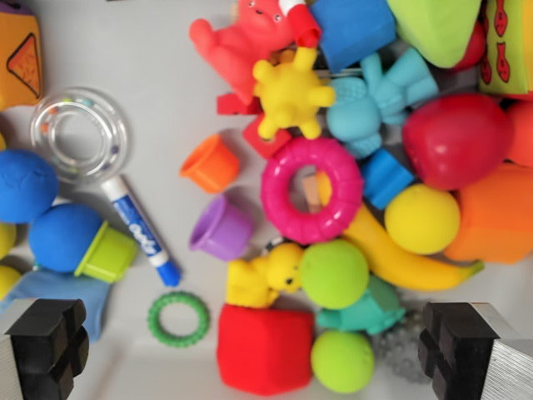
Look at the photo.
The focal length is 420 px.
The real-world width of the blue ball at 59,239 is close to 5.0 cm.
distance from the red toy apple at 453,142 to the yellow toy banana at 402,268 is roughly 12.7 cm
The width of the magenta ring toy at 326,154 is 9.2 cm.
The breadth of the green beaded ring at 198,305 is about 6.3 cm.
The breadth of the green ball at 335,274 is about 5.7 cm.
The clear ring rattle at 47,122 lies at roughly 38.0 cm from the camera.
